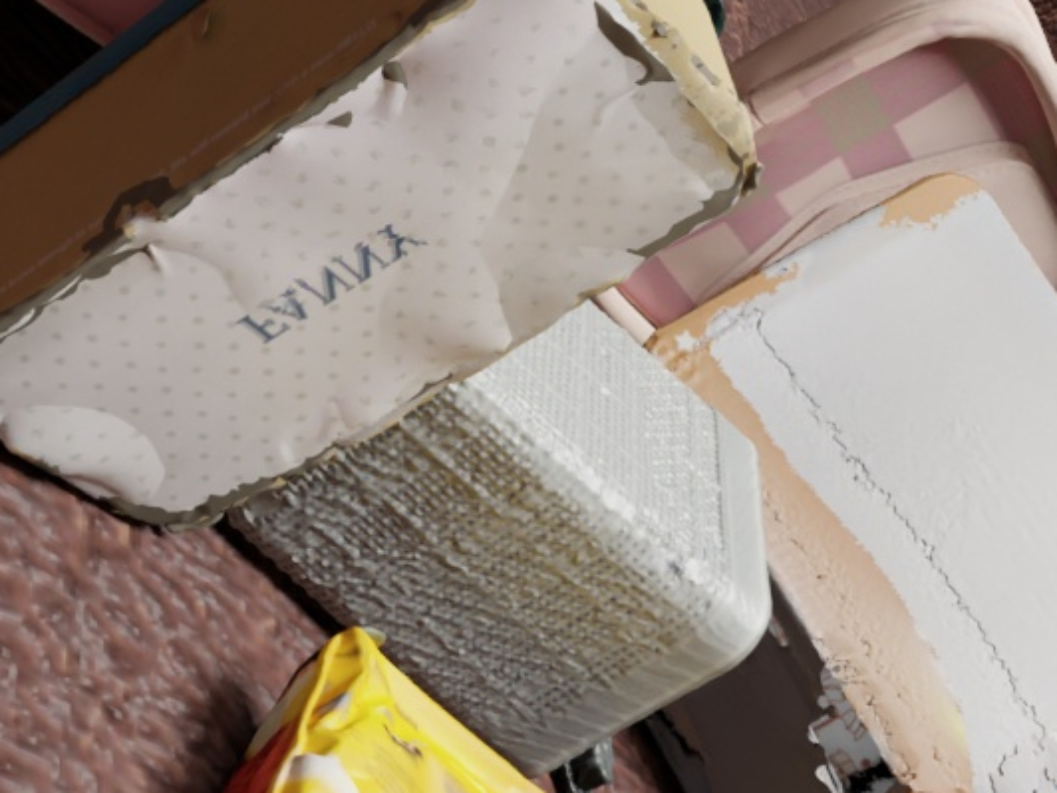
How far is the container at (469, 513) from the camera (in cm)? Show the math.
Edge pixels: (386, 653), (749, 441)
Physical span ≈ 10.9 cm
Span in the image = √((749 - 386)² + (653 - 441)²) = 420 px
Focal length ≈ 1820 px
Distance = focal length · physical span / span in the image = 1820 · 10.9 / 420 = 47.2 cm
